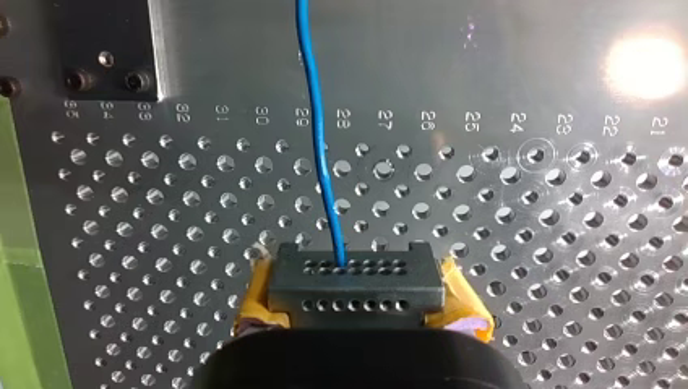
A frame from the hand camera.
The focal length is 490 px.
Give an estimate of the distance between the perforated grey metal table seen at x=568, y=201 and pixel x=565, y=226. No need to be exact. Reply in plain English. About 12 millimeters apart.
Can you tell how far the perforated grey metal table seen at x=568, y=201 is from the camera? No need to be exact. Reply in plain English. Around 232 millimeters.
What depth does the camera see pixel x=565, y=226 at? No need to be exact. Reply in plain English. It's roughly 236 millimeters from the lens.
